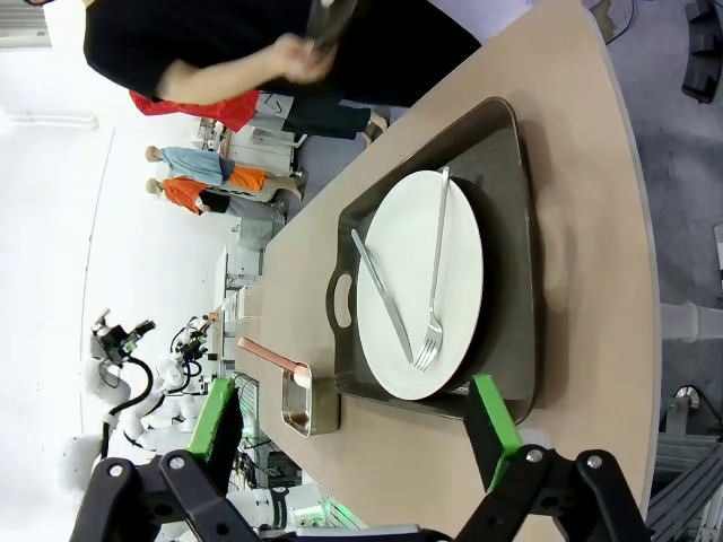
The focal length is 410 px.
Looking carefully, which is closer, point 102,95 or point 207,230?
point 102,95

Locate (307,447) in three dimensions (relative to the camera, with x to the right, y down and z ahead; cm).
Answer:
(-11.6, 35.2, 79.9)

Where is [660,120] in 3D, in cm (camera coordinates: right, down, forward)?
(87.9, -46.9, 92.1)

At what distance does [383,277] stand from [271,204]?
431.2 cm

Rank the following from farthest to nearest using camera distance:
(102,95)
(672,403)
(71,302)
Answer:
(71,302)
(102,95)
(672,403)

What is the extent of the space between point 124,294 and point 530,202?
4.640 meters

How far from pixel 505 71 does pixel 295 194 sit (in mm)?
3846

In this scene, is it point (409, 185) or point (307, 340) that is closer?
point (409, 185)

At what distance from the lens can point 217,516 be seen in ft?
0.247

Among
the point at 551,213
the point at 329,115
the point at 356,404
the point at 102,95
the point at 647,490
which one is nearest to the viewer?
the point at 647,490

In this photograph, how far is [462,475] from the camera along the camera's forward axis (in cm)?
37.5

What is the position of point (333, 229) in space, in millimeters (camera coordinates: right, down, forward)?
(-57, -93, 775)

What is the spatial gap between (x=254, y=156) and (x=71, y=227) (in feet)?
7.131

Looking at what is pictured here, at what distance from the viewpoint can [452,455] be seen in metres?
0.396

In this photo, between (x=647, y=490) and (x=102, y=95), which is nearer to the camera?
(x=647, y=490)

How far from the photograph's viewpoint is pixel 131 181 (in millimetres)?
4073

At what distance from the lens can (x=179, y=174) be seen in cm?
400.6

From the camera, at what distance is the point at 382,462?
522 mm

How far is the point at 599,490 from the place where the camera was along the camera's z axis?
0.077 meters

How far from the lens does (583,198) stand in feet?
0.941

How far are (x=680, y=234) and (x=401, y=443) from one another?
0.967 meters

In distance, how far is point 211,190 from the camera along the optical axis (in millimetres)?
4473

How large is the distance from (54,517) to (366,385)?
15.813 feet
